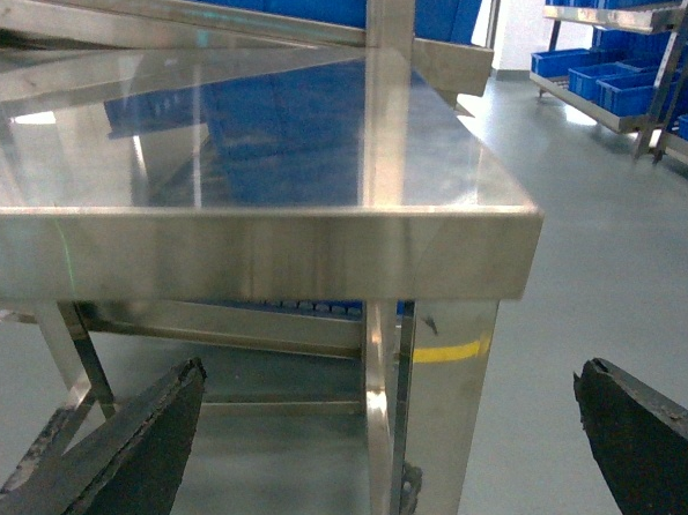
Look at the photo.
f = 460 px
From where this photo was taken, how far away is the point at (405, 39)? 25.7 in.
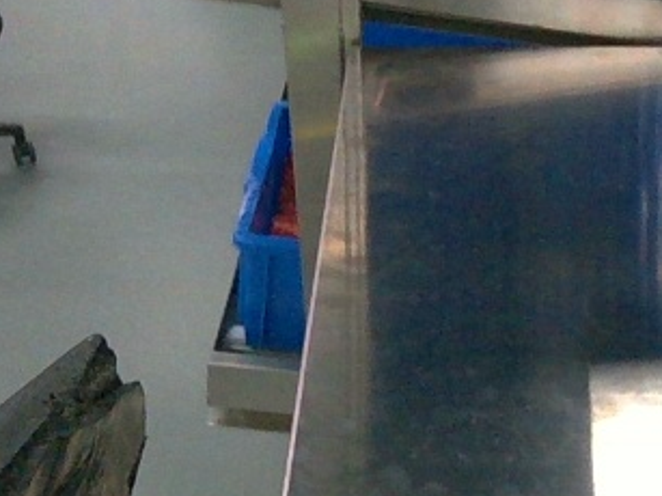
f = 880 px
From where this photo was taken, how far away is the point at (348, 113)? 24.7 in.
